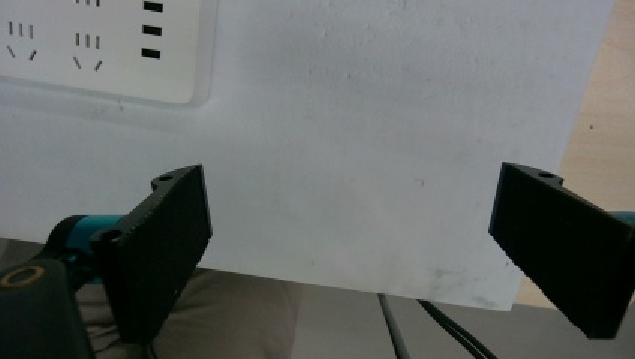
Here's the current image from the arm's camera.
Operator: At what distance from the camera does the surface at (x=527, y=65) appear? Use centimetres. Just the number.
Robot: 23
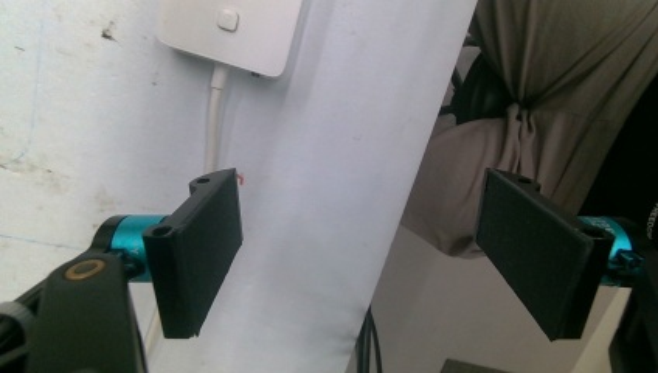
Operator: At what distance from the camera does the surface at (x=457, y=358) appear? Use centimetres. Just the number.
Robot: 116
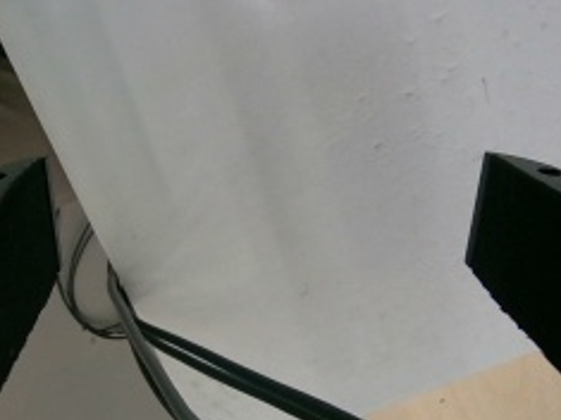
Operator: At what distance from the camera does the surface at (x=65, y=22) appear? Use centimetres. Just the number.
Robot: 25
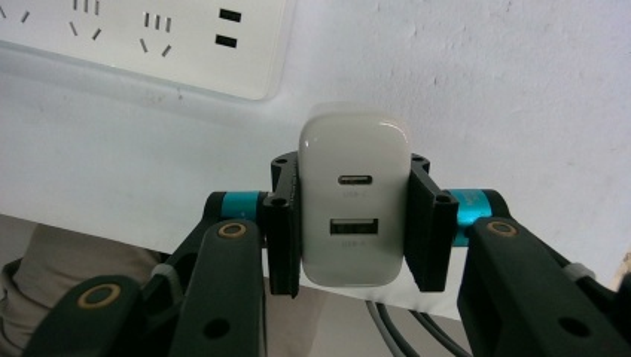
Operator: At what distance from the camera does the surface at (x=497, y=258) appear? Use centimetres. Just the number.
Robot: 7
